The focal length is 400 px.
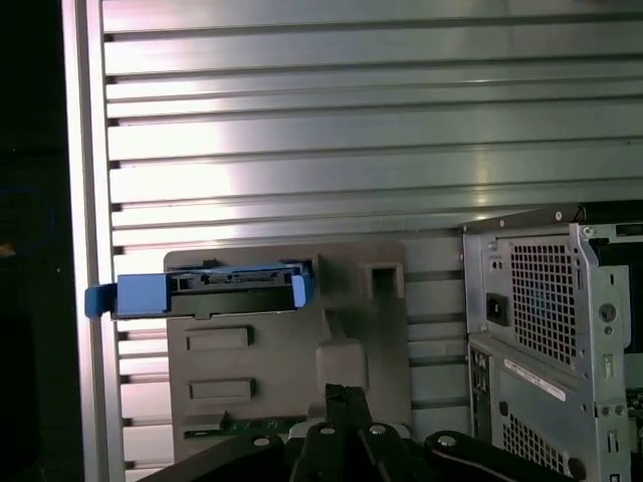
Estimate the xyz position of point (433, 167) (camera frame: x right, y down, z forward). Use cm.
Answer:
(10.5, -7.4, 37.2)

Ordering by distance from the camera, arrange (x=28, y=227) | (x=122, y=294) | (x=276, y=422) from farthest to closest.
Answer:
1. (x=28, y=227)
2. (x=276, y=422)
3. (x=122, y=294)

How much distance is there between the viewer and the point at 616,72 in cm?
37.7

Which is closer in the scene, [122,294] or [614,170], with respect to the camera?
[122,294]

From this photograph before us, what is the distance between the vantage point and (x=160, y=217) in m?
0.366

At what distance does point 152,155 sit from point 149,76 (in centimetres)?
7.4

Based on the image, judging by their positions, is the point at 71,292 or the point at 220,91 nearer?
the point at 220,91

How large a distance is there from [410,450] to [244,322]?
268 mm

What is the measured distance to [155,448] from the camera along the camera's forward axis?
14.26 inches

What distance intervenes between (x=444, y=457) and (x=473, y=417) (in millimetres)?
293

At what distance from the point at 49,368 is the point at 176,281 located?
1.232 metres

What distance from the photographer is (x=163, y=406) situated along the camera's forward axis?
36.3 cm

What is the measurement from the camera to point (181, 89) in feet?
1.207

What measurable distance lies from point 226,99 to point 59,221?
41.30 inches

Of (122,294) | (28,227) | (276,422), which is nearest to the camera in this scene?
(122,294)

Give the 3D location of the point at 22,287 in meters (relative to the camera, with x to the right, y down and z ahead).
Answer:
(-0.880, 0.123, 1.154)

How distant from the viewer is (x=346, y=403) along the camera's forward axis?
0.136 meters

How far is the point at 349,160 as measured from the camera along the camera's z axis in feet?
1.216

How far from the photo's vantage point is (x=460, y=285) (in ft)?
1.212

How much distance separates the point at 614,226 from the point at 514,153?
0.622ft

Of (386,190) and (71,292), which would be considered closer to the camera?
(386,190)

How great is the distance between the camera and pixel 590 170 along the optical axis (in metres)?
0.375

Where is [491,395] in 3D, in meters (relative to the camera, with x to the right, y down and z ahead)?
(0.135, 0.118, 0.313)
